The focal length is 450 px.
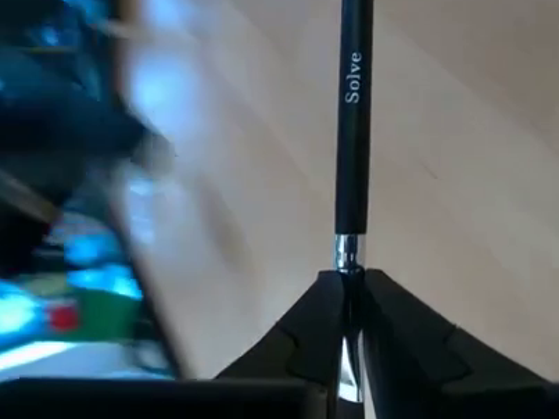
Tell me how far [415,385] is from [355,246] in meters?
0.042

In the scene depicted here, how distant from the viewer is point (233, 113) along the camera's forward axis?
1.027ft

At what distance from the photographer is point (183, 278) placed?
50.5 centimetres

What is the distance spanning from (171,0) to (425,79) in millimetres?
269

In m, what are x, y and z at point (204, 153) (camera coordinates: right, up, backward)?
(-0.061, 0.046, -0.374)

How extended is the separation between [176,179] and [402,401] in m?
0.403

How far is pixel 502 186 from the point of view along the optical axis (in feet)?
0.488

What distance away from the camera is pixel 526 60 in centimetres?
13.3

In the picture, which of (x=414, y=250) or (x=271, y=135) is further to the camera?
(x=271, y=135)

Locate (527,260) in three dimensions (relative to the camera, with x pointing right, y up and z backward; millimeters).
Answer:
(84, -17, -146)

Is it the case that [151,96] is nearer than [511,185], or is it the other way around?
[511,185]

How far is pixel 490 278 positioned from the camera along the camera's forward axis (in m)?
0.161

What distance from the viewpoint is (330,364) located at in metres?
0.062

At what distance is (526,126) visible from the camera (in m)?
0.137

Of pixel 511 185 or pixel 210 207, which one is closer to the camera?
pixel 511 185

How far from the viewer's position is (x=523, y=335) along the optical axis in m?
0.153

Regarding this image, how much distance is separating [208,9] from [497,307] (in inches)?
10.40

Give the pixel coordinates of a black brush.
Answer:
(350,96)
